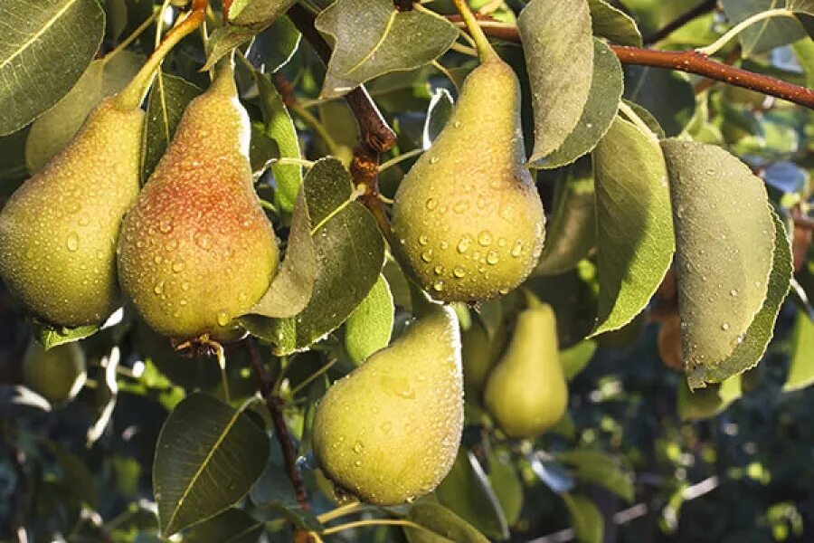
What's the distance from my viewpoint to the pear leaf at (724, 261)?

63.2 centimetres

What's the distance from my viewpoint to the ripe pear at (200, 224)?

60.7 centimetres

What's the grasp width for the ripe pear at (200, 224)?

5.1 centimetres

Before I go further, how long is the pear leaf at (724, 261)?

8.0 centimetres

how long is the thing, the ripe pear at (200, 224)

9.3 centimetres

